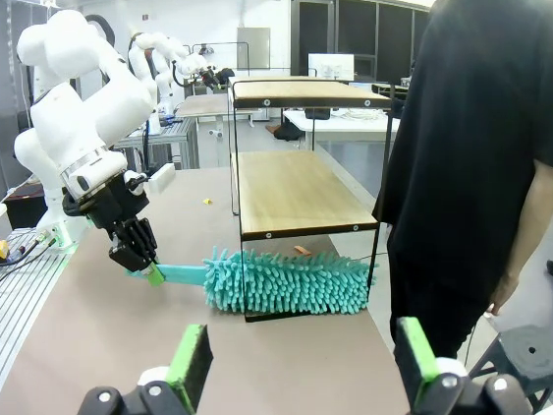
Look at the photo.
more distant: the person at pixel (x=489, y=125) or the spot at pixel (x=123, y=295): the spot at pixel (x=123, y=295)
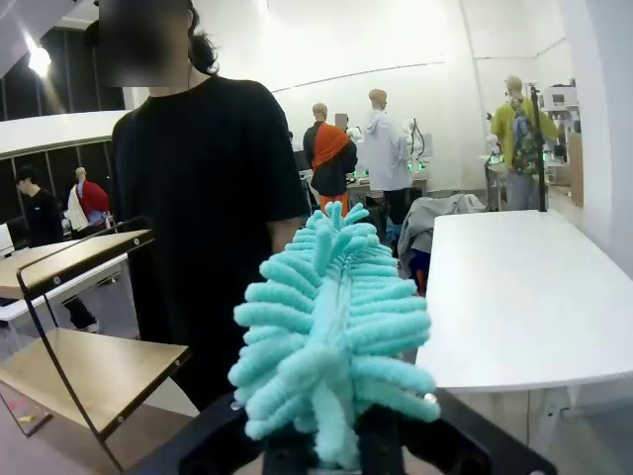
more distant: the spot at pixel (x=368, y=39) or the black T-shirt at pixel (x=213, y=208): the spot at pixel (x=368, y=39)
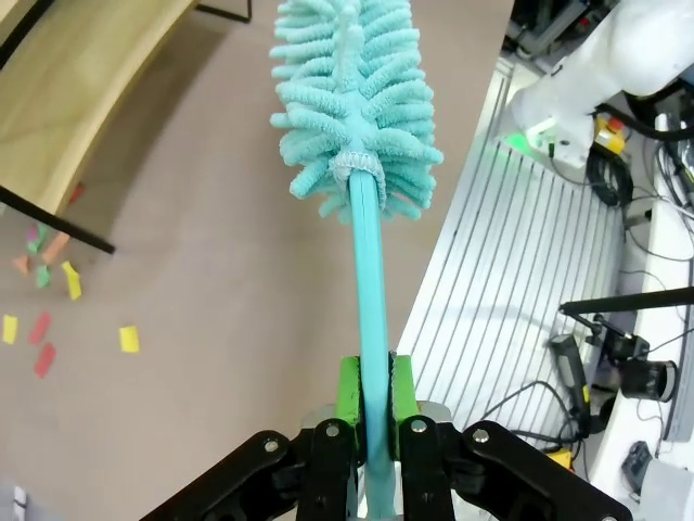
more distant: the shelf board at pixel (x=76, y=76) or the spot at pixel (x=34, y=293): the spot at pixel (x=34, y=293)
